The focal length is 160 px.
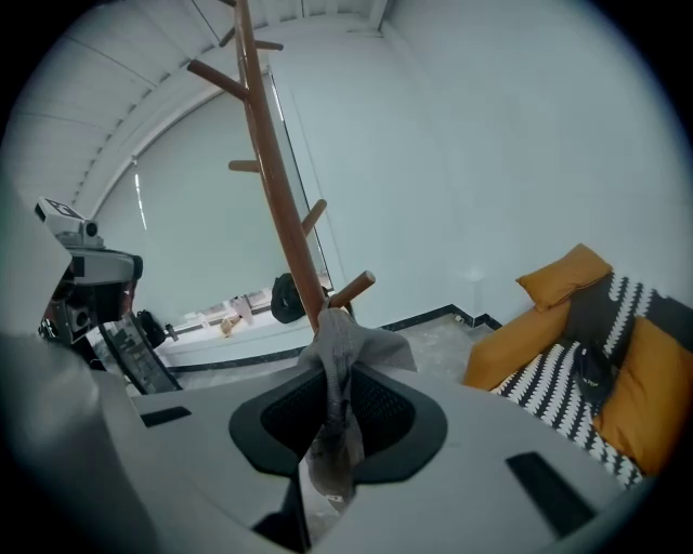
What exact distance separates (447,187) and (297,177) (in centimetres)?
104.9

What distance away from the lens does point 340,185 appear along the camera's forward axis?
35.19 inches

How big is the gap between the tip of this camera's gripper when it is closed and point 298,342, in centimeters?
136.6

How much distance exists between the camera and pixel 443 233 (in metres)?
1.030

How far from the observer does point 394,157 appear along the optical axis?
83.8 centimetres

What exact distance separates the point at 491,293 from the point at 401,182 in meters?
0.930

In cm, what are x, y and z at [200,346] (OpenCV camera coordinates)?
(-160.7, 72.9, 139.2)

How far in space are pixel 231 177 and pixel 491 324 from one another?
7.444 ft

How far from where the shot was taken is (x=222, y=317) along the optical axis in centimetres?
146.8

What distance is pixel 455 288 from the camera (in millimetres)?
1222

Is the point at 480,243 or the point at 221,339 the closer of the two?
the point at 480,243

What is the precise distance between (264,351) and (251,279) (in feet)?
2.177

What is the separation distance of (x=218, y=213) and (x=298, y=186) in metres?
0.701

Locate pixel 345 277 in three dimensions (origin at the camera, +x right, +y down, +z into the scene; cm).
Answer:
(0.1, -2.5, 113.4)

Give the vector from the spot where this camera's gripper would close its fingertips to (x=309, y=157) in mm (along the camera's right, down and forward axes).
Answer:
(-208, -781, 709)

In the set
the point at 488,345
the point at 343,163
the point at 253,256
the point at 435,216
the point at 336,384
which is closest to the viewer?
the point at 336,384

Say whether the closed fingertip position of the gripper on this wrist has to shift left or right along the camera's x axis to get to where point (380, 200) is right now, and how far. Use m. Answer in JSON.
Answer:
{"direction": "right", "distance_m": 0.223}

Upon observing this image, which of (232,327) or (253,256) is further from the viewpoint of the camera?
(232,327)

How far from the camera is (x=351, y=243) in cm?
104.2

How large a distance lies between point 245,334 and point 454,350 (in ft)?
5.608

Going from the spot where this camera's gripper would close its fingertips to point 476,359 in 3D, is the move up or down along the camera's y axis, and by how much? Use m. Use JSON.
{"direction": "down", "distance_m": 0.187}

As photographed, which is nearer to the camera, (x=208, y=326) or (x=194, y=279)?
(x=194, y=279)

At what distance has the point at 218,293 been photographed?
52.23 inches

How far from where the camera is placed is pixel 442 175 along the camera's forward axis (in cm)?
87.3

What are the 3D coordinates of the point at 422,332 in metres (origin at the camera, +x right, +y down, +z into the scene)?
(0.628, 0.421, 1.232)

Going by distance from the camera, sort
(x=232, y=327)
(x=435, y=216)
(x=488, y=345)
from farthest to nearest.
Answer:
(x=232, y=327) > (x=435, y=216) > (x=488, y=345)

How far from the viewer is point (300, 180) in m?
1.058
